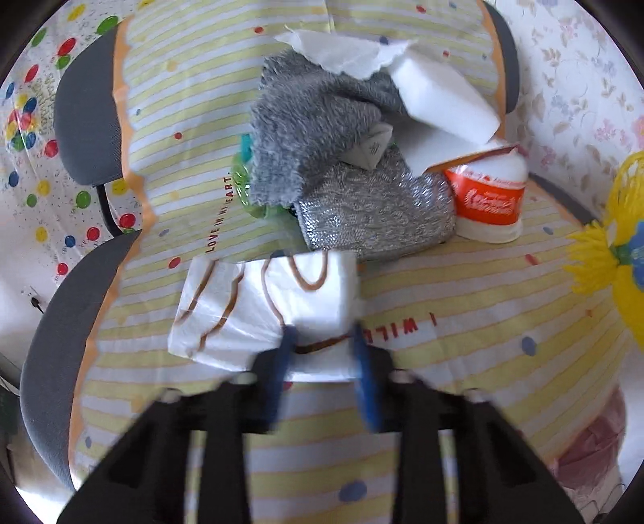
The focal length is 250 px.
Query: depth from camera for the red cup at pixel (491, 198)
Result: 16.5 centimeters
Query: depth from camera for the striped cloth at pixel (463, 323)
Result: 13.1 centimeters
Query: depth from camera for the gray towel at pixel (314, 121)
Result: 12.6 centimeters
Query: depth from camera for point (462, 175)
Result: 16.7 centimeters
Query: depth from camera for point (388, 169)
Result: 17.8 centimeters
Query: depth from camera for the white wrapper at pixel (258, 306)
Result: 13.1 centimeters
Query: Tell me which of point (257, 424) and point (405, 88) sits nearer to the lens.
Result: point (257, 424)
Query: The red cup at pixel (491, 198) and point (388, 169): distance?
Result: 9.2 centimeters
